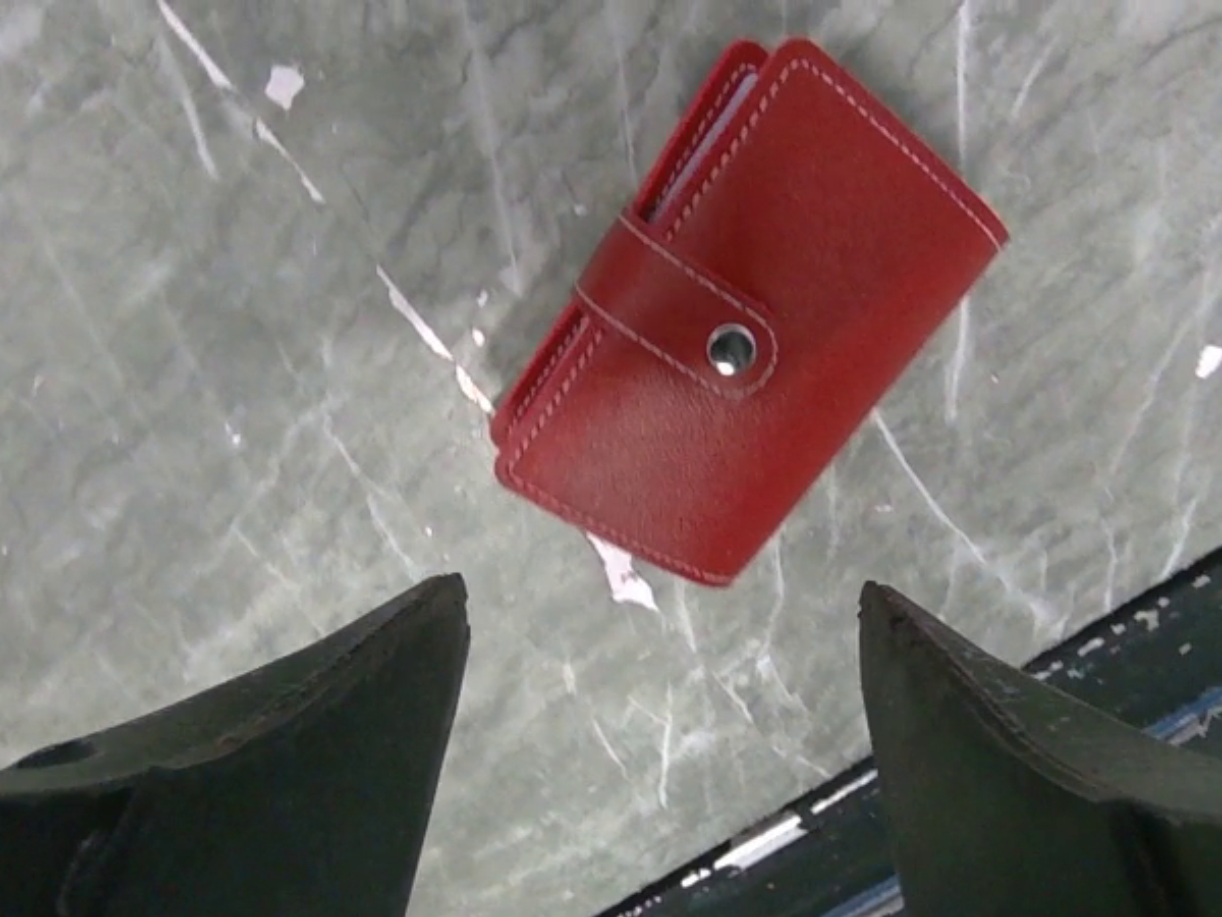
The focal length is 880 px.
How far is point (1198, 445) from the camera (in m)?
0.27
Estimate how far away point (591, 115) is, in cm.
18.1
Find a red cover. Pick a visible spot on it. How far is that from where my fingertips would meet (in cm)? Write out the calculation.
Where the fingertips would meet: pixel (660, 598), depth ≈ 14.9 cm
Red cover: pixel (803, 233), depth ≈ 17.0 cm
Forward = object depth - fingertip depth = 17.0 - 14.9 = 2.1 cm
Right of the fingertips ≈ 2.7 cm
Down from the fingertips ≈ -6.8 cm
Straight-line distance = √(forward² + right² + down²) = √(2.1² + 2.7² + (-6.8)²) = 7.6 cm
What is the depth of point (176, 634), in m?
0.22
